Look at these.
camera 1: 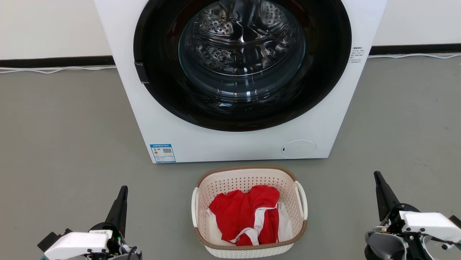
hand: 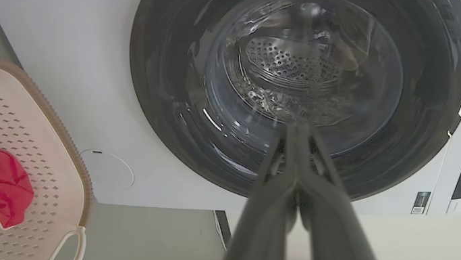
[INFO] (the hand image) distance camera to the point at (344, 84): 513 mm
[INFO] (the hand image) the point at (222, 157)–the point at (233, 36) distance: 218 mm
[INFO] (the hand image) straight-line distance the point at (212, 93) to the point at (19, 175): 294 mm
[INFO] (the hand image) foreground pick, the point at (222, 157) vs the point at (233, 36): the point at (233, 36)
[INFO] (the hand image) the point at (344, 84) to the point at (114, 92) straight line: 373 mm
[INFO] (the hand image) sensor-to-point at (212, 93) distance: 549 mm
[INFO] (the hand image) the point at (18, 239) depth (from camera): 552 mm
